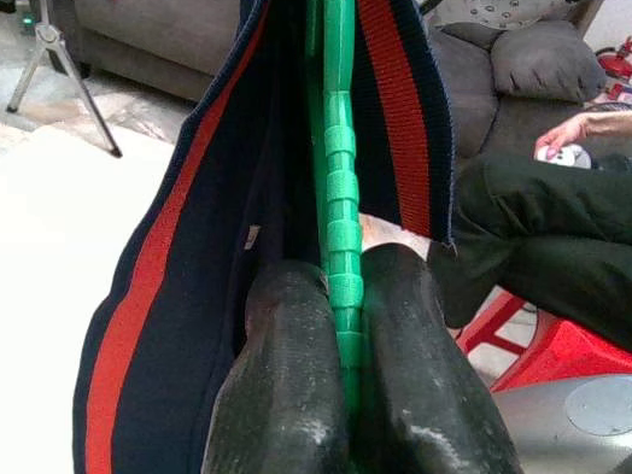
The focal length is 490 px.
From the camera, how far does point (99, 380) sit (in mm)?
165

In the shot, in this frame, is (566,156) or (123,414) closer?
(123,414)

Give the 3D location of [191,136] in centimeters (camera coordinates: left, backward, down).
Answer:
(3.1, -11.9, -2.5)

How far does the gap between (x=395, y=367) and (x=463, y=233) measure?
694 mm

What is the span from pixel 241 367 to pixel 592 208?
73.5 cm

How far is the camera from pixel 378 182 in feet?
0.404

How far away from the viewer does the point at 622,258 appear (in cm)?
65.7

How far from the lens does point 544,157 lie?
84.7cm

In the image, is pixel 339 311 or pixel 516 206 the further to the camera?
pixel 516 206

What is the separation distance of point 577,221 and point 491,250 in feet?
0.391

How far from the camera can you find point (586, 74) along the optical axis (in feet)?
4.705

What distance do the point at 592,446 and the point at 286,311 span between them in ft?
1.097

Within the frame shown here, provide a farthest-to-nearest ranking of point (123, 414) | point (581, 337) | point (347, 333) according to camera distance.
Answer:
point (581, 337)
point (123, 414)
point (347, 333)

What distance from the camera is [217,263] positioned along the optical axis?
144 mm

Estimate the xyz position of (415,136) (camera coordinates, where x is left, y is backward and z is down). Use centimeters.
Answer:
(-2.1, -10.4, -2.1)

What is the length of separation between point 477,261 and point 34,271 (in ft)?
3.129

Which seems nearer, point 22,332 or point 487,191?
point 487,191

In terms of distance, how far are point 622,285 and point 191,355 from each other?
2.170 feet

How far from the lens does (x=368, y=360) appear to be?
0.068 metres

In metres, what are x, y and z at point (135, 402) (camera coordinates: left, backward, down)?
(0.062, -0.164, 0.057)

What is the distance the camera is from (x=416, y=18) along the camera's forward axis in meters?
0.091

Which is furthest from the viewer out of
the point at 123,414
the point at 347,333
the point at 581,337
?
the point at 581,337

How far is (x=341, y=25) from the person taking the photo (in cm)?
9.5
